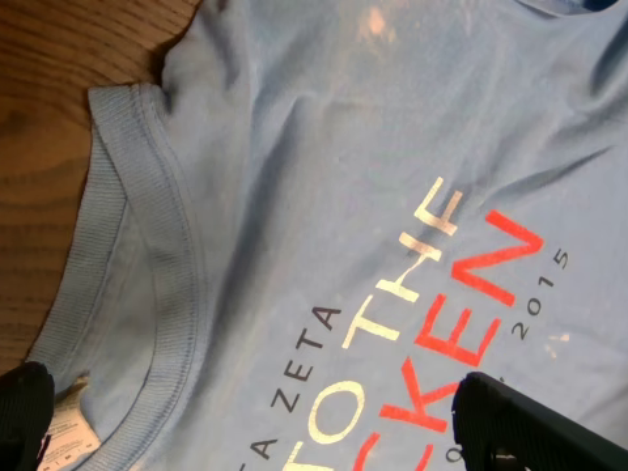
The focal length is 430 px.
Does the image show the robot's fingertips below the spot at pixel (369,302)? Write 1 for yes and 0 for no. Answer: 1.
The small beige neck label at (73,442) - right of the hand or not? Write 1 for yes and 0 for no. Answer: 0
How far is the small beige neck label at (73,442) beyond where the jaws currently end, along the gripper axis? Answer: Close to 0.049 metres.
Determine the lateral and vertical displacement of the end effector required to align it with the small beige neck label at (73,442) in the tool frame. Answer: You'd move 0.075 metres left and 0.082 metres down.
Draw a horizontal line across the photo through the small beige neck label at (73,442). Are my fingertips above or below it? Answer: The fingertips appear above the small beige neck label at (73,442) in the photo.
